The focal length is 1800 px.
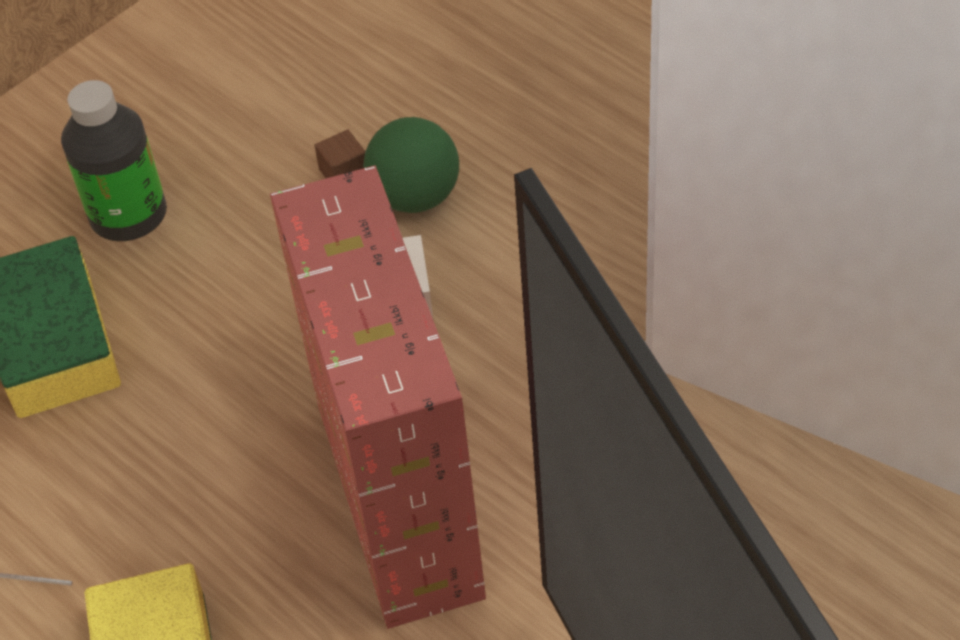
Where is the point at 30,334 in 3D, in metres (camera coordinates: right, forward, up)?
(-0.293, 1.171, -0.009)

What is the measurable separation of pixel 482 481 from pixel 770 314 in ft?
0.686

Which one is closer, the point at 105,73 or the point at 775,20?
the point at 775,20

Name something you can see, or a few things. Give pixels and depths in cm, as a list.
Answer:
- sponge (51, 329): 117.2 cm
- bottle (112, 164): 120.9 cm

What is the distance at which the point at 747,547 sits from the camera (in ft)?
2.047

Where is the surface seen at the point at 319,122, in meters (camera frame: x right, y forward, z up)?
(-0.119, 1.330, 0.146)

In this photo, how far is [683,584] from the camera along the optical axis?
718mm

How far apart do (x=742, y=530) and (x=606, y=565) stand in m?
0.215

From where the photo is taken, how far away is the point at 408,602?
1.050 meters

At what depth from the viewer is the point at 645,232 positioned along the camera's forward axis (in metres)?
1.245

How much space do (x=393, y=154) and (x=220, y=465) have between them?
9.55 inches

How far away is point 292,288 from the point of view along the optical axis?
3.460 feet

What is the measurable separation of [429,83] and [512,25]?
0.086 metres

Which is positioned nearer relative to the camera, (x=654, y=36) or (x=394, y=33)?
(x=654, y=36)

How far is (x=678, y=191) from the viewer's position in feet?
3.373

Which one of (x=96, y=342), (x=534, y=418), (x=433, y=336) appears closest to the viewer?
(x=534, y=418)

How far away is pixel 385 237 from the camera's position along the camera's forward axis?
98.0cm

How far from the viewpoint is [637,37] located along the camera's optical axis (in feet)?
4.476
